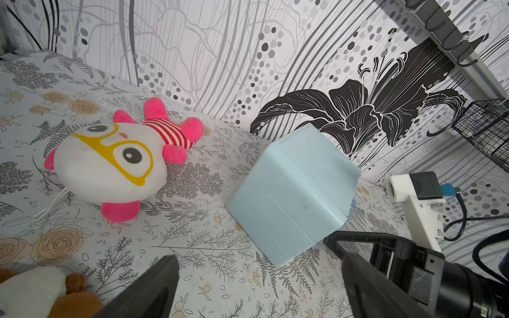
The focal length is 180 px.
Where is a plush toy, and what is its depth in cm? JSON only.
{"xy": [108, 161], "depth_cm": 21.4}
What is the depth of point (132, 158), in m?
0.23
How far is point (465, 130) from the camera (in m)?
0.54
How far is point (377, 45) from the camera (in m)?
0.43
